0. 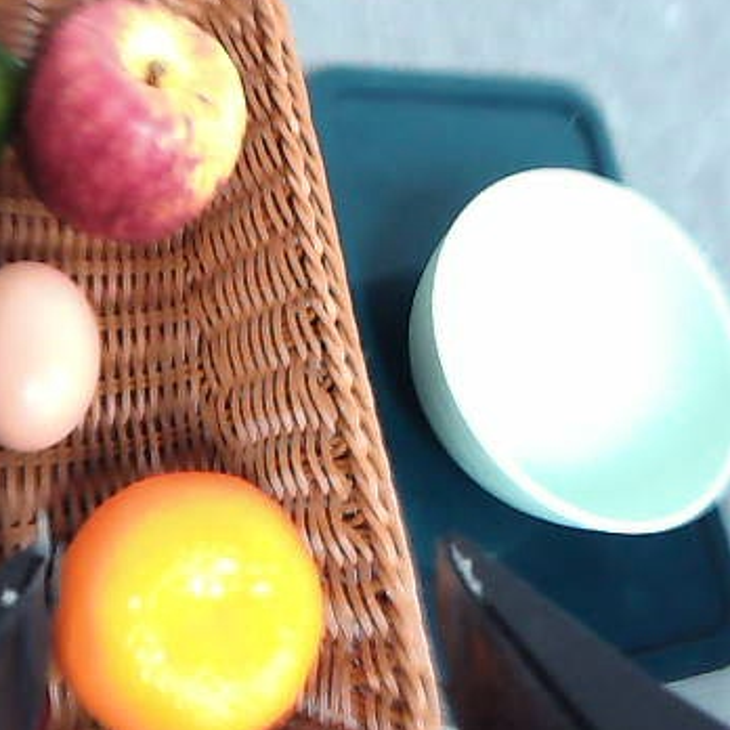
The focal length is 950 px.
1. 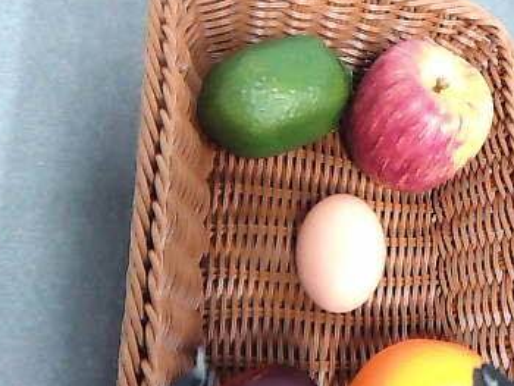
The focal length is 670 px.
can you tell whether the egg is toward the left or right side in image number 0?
left
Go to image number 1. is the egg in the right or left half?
right
